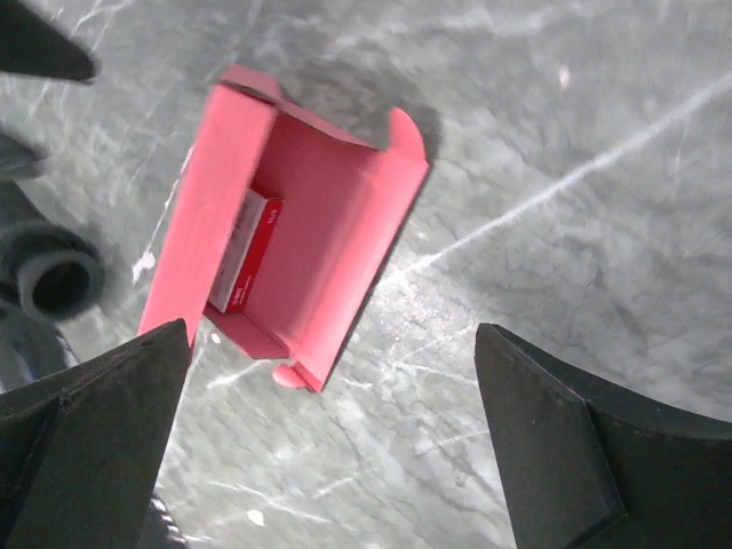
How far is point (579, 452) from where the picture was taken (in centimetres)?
8.3

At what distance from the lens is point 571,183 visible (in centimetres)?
18.5

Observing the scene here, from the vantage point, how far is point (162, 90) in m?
0.31

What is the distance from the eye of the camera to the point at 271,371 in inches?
10.68

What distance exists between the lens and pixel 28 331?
427 mm

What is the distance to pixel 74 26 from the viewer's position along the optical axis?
1.175ft

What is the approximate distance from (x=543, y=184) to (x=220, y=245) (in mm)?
130

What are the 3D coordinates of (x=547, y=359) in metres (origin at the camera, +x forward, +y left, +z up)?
(0.109, -0.039, -0.018)

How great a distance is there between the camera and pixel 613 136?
0.18 metres

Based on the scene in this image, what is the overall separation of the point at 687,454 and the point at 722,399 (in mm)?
136

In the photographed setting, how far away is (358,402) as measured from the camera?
0.795ft

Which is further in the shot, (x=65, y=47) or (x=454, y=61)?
(x=65, y=47)

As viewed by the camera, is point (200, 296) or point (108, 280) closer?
point (200, 296)

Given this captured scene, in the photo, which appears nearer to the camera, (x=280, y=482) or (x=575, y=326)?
(x=575, y=326)

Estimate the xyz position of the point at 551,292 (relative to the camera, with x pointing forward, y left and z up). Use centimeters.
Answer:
(19.1, -7.1, -0.7)

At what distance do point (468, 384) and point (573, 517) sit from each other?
0.13 metres

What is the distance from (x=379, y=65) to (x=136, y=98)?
188 millimetres

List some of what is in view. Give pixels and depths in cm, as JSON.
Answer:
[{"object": "small red-and-white carton", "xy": [245, 253], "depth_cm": 26.1}]
